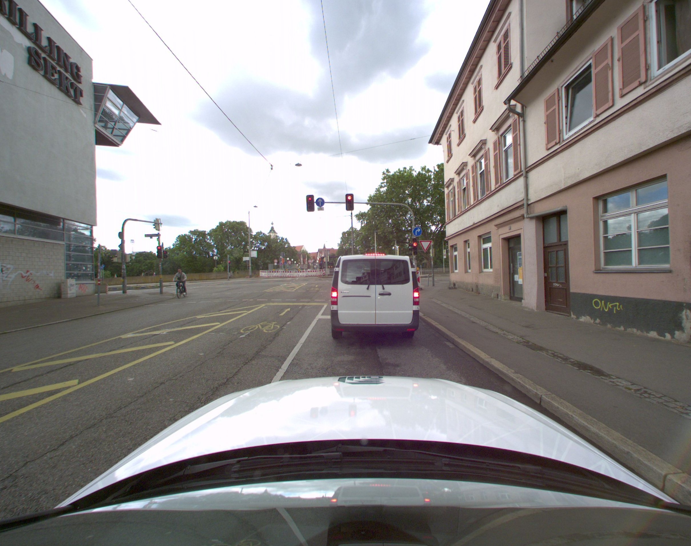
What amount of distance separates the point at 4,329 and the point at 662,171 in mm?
17306

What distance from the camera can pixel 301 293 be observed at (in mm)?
16295

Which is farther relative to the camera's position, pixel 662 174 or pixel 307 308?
pixel 307 308

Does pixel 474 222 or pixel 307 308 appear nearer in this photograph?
pixel 307 308

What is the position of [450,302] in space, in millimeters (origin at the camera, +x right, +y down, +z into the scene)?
(4454, 1216, 11479)

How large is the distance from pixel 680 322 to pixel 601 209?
9.83ft

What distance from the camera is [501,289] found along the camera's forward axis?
1122 cm

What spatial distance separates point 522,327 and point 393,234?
35.8 metres

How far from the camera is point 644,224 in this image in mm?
5536

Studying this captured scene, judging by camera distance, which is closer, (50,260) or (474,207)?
(474,207)

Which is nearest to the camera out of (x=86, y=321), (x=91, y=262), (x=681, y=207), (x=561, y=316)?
(x=681, y=207)

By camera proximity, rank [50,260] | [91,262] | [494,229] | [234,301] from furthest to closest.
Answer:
1. [91,262]
2. [50,260]
3. [234,301]
4. [494,229]

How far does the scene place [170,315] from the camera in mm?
9889

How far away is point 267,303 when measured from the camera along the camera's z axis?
1233cm

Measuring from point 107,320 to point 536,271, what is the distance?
1441 centimetres

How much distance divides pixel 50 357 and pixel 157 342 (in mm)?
1627

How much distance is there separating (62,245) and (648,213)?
26268mm

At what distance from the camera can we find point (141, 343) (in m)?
6.21

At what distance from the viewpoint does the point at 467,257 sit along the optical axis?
15826mm

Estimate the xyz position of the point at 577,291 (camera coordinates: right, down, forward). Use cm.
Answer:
(622, 50, 714)

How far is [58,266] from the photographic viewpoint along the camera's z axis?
17.2 metres

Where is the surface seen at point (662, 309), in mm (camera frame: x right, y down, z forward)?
(6109, 691, 5072)

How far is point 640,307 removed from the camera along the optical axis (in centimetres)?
548
